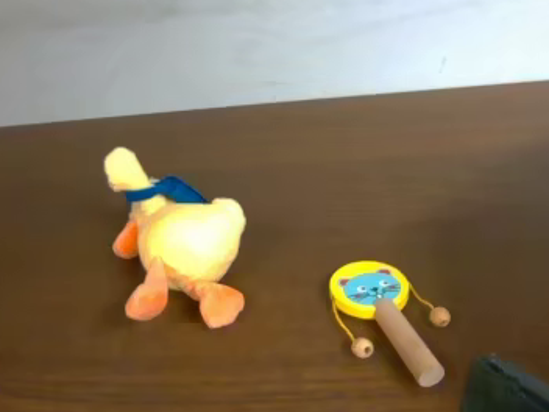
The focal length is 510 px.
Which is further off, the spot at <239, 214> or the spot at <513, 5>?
The spot at <513, 5>.

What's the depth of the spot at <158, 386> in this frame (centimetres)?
29.6 cm.

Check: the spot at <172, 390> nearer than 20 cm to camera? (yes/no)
No.

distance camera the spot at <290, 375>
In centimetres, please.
29.6 cm.

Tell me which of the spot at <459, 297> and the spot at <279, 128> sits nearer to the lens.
The spot at <459, 297>.

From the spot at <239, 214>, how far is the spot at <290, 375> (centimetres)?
11.4 cm.

